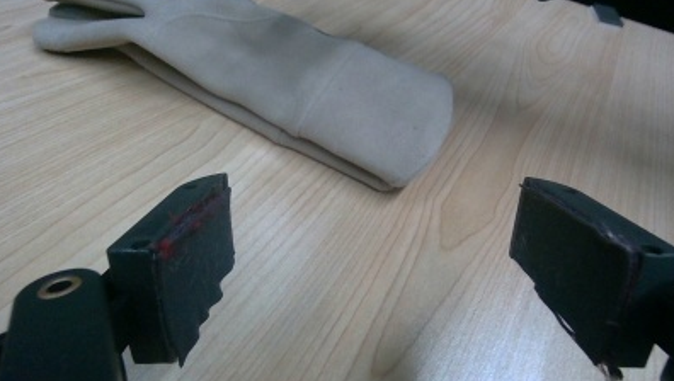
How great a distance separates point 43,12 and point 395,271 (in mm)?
278

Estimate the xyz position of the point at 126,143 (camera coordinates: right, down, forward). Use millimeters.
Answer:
(-97, -22, 171)

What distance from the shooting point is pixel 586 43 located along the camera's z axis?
307mm

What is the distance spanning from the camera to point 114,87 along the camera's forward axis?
0.647 feet

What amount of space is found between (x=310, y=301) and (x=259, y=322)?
1.9cm

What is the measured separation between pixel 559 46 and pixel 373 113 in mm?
214

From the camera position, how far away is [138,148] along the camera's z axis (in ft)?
0.556

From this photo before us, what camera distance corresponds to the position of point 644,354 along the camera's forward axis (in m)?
0.069

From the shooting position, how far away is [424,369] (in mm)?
120

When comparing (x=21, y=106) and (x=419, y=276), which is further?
(x=21, y=106)

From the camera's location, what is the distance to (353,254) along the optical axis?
0.146 meters

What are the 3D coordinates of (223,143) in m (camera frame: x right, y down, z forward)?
(-0.055, -0.023, 0.178)

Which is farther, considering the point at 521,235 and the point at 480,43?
the point at 480,43

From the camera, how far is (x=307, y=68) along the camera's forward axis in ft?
0.635

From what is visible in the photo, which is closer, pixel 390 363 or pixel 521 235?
pixel 521 235

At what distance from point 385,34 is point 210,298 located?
9.81 inches

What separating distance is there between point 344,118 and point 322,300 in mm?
87

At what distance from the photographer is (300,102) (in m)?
0.181

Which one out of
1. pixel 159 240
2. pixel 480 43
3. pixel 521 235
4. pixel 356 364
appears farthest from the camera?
pixel 480 43

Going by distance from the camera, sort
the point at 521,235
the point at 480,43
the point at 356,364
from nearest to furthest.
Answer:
the point at 521,235
the point at 356,364
the point at 480,43

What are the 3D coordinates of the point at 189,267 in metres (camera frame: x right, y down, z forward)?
(-0.028, 0.015, 0.071)

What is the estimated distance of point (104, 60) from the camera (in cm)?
21.3

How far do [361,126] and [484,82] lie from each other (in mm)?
119
